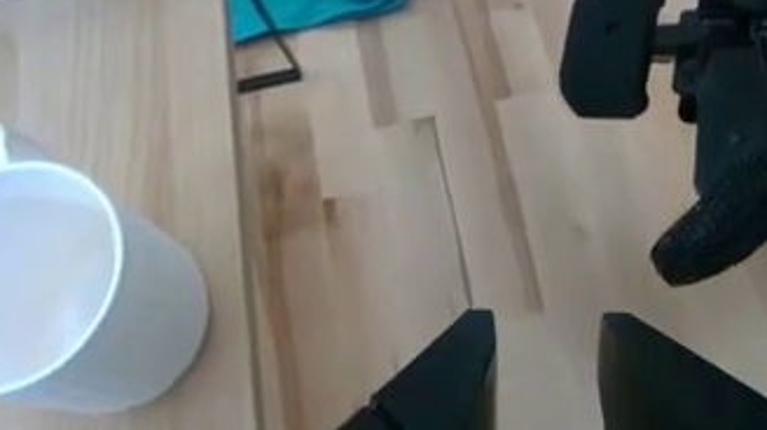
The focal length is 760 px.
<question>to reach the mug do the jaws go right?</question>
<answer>nope</answer>
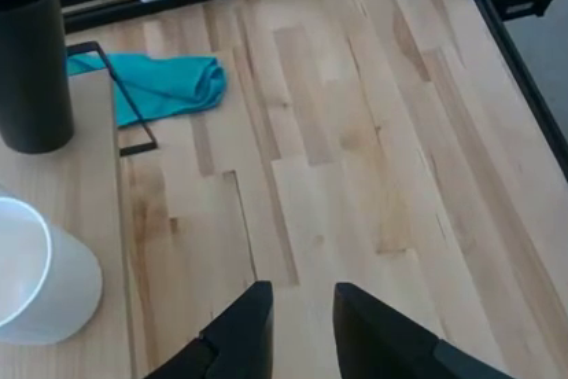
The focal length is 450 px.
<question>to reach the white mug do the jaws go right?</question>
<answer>nope</answer>
